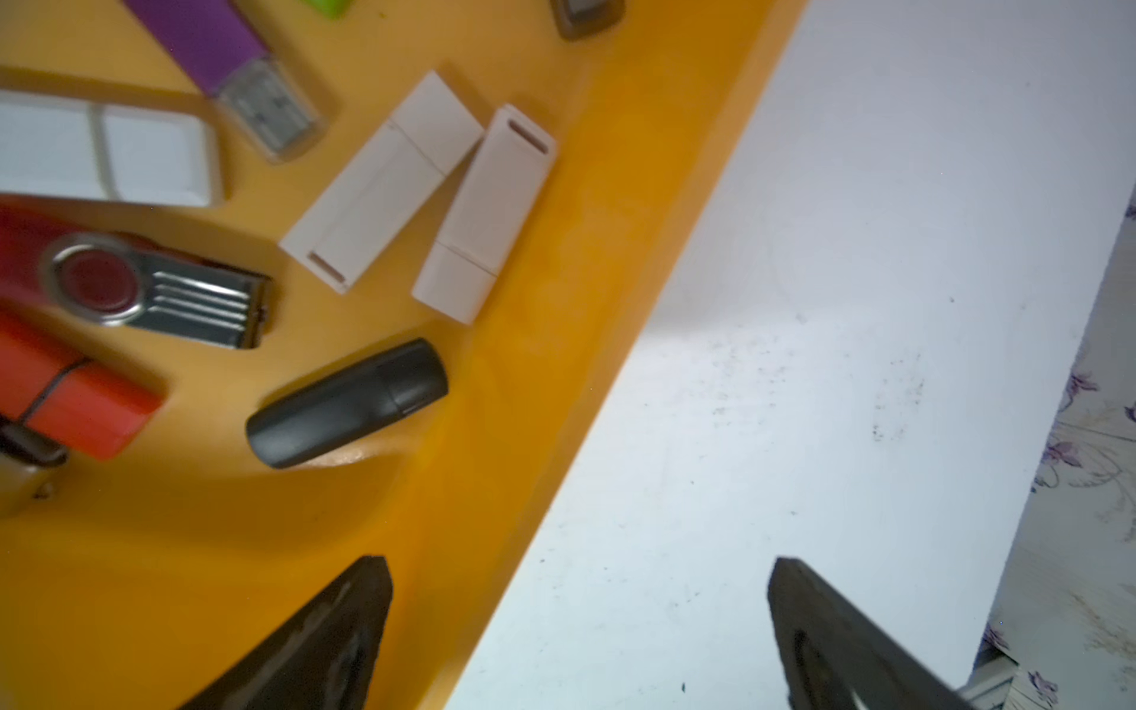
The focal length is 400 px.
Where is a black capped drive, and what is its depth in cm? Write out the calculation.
Pixel: (347, 402)
Opposite edges: (332, 374), (361, 437)
Size in pixels = sqrt((361 - 332)^2 + (437 - 374)^2) = 69 px
Real size ≈ 1.9 cm
Distance = focal length * real size / size in pixels = 400 * 1.9 / 69 = 11.0 cm
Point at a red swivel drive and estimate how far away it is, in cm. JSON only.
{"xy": [154, 293], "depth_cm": 9.2}
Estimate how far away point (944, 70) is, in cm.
16.3
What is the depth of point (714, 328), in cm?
15.8
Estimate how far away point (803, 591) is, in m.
0.08
